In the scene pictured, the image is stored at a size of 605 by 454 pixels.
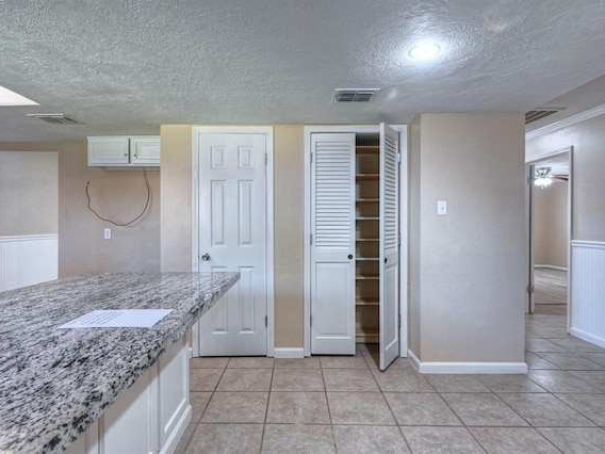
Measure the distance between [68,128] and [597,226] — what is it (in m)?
5.29

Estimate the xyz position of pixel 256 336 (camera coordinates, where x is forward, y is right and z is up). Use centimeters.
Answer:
(289, -43, -101)

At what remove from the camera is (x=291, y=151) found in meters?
2.89

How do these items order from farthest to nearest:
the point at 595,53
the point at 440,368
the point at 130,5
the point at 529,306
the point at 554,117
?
the point at 529,306 > the point at 554,117 > the point at 440,368 > the point at 595,53 > the point at 130,5

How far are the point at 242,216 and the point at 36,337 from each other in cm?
205

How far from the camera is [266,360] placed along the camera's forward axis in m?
2.81

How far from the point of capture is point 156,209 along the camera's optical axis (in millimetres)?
3611

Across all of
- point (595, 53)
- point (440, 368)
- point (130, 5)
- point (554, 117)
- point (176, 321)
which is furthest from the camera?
point (554, 117)

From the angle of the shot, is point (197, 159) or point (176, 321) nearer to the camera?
point (176, 321)

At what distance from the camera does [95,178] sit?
3552mm

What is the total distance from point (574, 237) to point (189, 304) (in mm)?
4052

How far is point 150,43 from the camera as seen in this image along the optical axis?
157cm

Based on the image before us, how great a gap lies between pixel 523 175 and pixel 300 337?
2.36 m

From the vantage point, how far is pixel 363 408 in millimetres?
2091

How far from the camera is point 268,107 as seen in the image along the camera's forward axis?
244 cm

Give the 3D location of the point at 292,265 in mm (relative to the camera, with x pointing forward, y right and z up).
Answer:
(2903, -96, -362)

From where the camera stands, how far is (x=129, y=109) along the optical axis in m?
2.45

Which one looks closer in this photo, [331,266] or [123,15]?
[123,15]

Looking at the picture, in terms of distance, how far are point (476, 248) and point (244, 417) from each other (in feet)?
7.16

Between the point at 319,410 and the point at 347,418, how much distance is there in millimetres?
193

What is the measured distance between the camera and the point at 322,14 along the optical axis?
1378 millimetres

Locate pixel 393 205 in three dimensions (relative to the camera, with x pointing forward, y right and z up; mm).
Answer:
(2819, 815, 196)

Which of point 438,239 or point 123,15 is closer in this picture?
point 123,15
